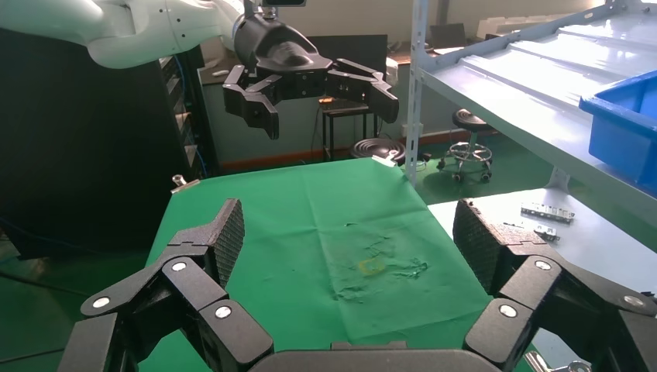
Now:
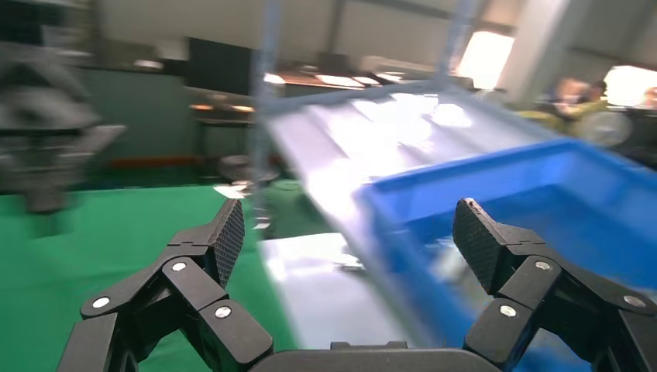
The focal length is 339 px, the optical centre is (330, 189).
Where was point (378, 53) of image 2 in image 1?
[497, 14]
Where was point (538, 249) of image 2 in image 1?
on the gripper
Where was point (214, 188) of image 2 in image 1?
[369, 158]
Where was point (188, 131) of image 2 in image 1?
[314, 126]
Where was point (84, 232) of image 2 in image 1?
[274, 201]
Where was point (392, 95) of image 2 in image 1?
[559, 30]
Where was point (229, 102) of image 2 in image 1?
hidden
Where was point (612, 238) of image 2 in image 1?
out of view
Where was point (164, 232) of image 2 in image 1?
[337, 197]
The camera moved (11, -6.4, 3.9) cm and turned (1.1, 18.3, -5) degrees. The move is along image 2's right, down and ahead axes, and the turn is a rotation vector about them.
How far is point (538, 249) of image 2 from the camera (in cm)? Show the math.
Match in image 1: it moves with the camera, so can't triangulate
Estimated depth ≈ 10.9 cm
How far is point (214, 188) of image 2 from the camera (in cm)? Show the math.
Match in image 1: (369, 158)
Lens distortion: small
Without the rotation = (369, 158) rotated by (-1.1, -18.3, 5) degrees = (262, 163)
Parallax in x = 262 - 214 = 48 px
Pixels from centre = 262 - 330 = -68 px
Depth = (focal length * move right - pixels from centre * move ahead) / parallax = (339 * 11 - (-68) * 3.9) / 48 = (3729 - (-265.2)) / 48 = 3994.2 / 48 = 83.2 cm
